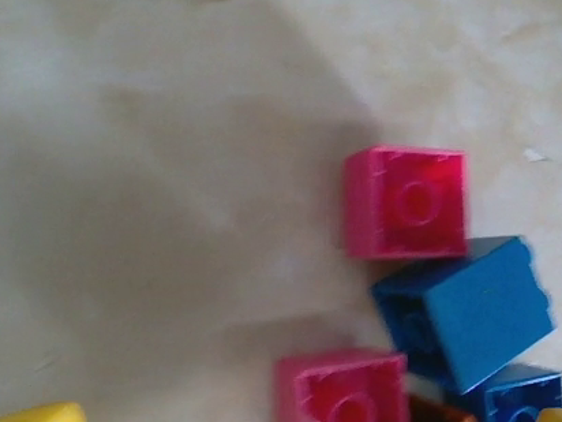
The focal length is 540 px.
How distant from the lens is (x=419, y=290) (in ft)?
0.48

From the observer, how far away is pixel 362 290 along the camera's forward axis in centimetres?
17.1

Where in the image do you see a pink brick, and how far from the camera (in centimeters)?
[343,414], 14.5 centimeters

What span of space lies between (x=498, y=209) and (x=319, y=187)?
0.07 m

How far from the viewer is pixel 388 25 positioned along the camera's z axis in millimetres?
183

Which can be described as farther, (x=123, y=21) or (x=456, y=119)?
(x=456, y=119)

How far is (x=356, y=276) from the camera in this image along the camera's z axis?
171 mm

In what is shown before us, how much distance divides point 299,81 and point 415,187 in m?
0.05

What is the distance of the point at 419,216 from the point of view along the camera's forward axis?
0.512 ft

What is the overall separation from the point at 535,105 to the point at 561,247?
55mm

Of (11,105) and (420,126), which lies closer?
(11,105)

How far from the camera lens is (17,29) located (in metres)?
0.14

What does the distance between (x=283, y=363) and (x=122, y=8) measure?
110 millimetres

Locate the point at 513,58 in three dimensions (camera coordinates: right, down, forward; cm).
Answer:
(8.8, -5.7, 20.0)

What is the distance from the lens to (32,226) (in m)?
0.14

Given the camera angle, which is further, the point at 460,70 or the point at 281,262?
the point at 460,70

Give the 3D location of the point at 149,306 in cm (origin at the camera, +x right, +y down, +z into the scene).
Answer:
(-3.6, 2.7, 15.0)

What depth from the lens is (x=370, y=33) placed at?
0.18 meters
